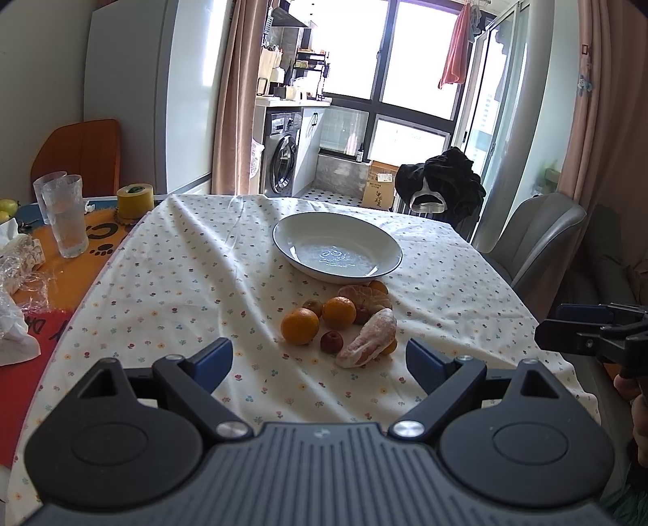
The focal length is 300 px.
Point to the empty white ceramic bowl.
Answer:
(283, 239)

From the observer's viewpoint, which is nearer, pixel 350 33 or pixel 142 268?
pixel 142 268

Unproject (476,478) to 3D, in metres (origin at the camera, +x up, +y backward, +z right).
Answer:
(-0.039, -0.040, 0.029)

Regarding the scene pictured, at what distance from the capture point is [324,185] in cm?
306.2

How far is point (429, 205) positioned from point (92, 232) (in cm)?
132.6

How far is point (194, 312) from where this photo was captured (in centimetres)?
33.8

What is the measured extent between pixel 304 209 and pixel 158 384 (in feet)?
1.954

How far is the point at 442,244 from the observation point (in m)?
0.610

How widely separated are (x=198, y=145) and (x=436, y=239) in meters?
1.015

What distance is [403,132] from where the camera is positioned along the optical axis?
2.700 meters

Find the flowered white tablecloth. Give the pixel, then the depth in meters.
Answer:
(170, 283), 0.373 meters

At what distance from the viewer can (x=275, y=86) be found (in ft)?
6.547

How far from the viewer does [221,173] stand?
1303 millimetres

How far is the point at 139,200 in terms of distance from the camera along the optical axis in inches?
19.96

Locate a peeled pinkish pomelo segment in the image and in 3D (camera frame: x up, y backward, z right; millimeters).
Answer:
(368,338), at (-72, -310, 51)

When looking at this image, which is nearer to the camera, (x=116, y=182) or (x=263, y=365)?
(x=263, y=365)

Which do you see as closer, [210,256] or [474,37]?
[210,256]

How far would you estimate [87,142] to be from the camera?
0.822 metres

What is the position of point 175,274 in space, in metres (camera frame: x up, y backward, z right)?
(-0.007, -0.390, -0.203)

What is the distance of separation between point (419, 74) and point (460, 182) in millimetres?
1784
